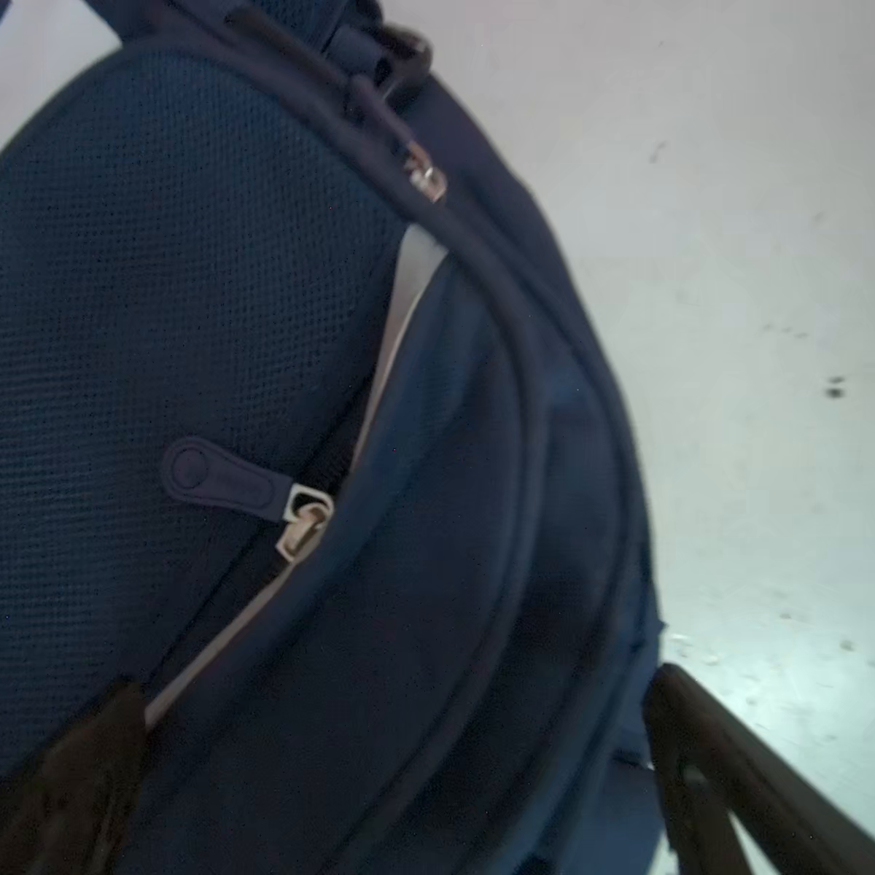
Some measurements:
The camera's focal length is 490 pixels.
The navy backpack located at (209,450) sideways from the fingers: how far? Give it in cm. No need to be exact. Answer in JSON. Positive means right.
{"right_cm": -4}

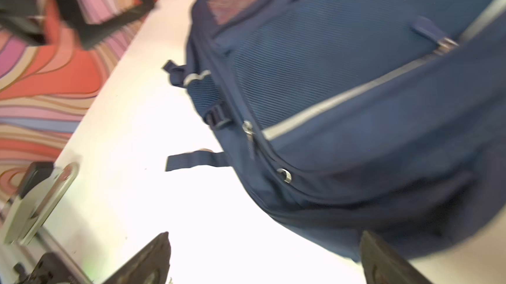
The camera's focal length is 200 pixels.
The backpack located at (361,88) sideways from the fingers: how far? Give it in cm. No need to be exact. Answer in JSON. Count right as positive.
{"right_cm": 8}

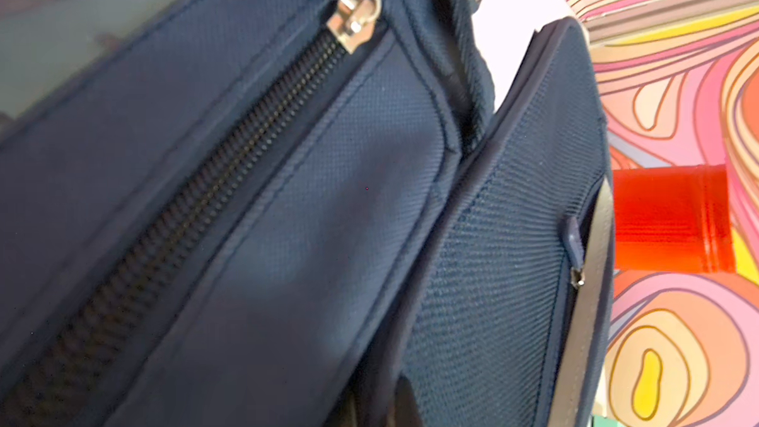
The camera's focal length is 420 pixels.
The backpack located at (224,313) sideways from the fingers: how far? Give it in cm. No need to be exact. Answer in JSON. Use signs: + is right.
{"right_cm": -2}

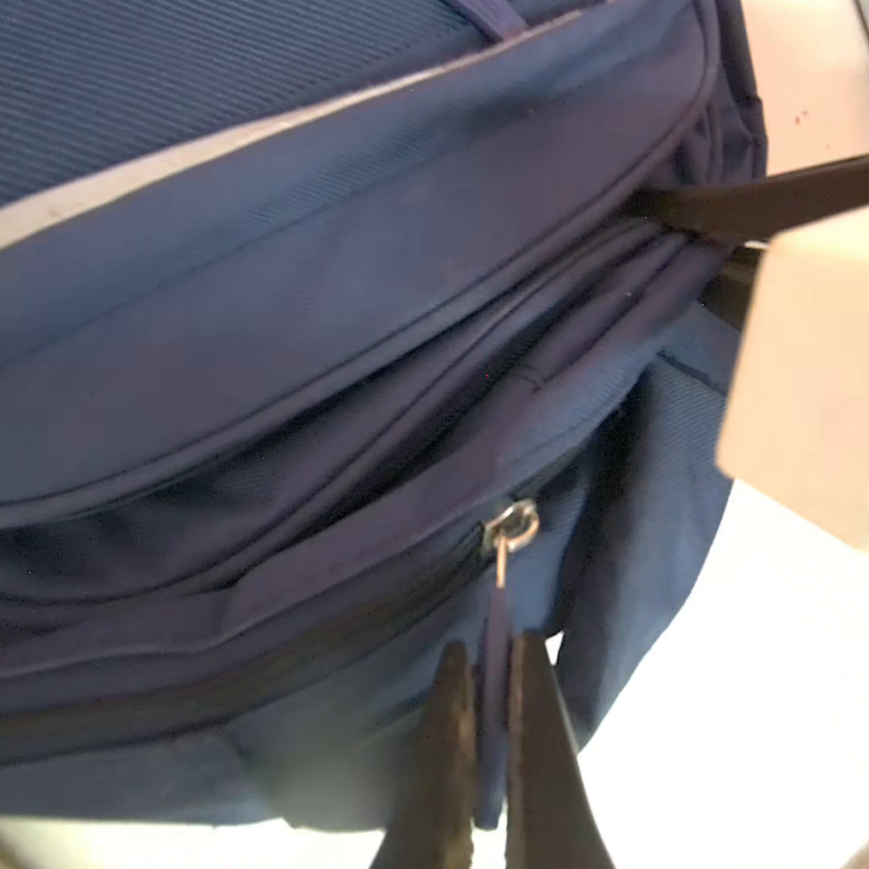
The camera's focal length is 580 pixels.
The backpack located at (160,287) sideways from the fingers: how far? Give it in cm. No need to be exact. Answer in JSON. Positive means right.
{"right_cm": -6}

